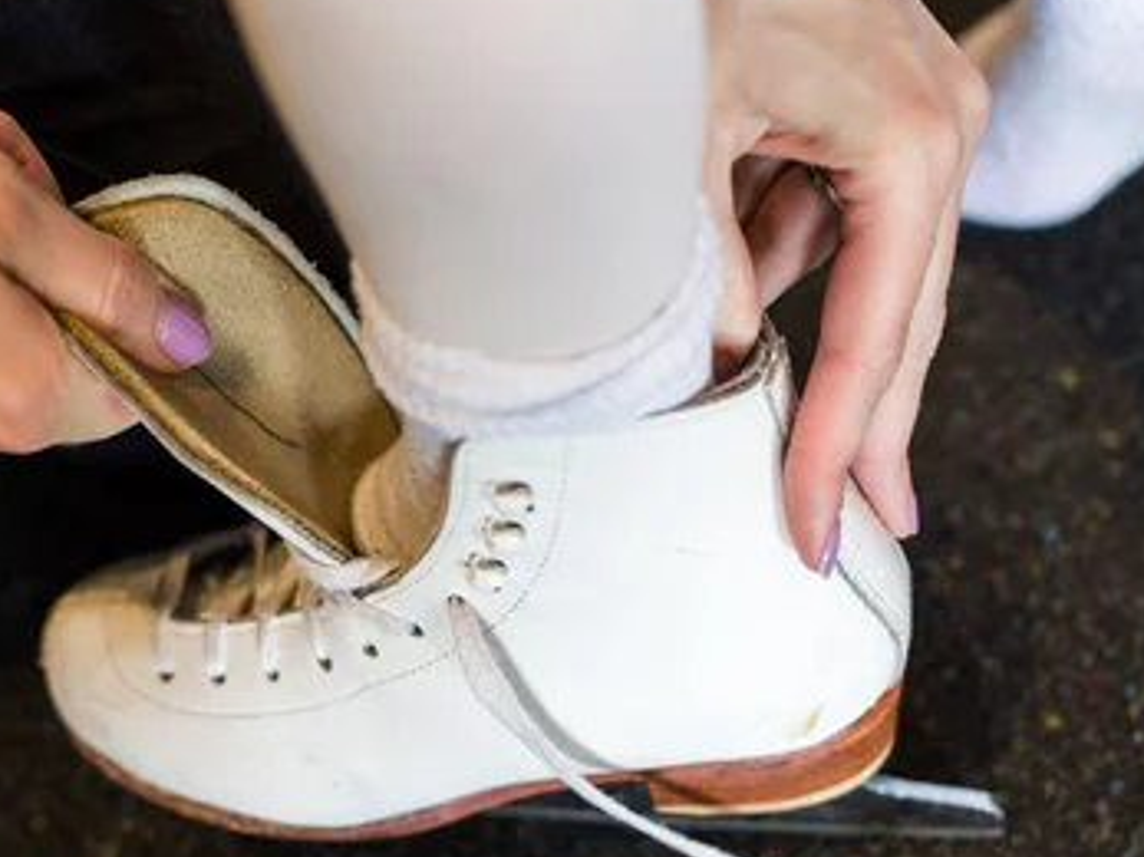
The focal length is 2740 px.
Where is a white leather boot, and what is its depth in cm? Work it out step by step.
Position in the image: (486, 618)
Endpoints: (77, 334), (868, 776)
Size in the image = √((868 - 77)² + (776 - 334)²) = 906 px
Real size ≈ 26.0 cm
Depth = focal length · real size / size in the image = 2740 · 26.0 / 906 = 78.6 cm
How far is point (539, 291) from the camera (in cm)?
61.5
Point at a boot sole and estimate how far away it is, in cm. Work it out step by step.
Position in the image: (661, 782)
Endpoints: (107, 776), (891, 749)
Size in the image = √((891 - 107)² + (776 - 749)²) = 784 px
Real size ≈ 23.4 cm
Depth = focal length · real size / size in the image = 2740 · 23.4 / 784 = 81.8 cm
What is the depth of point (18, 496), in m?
0.96
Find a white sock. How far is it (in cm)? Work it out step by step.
Position in the image: (519, 397)
Endpoints: (357, 489), (717, 311)
Size in the image = √((717 - 357)² + (489 - 311)²) = 402 px
Real size ≈ 9.4 cm
Depth = focal length · real size / size in the image = 2740 · 9.4 / 402 = 64.1 cm
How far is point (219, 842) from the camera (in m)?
0.91
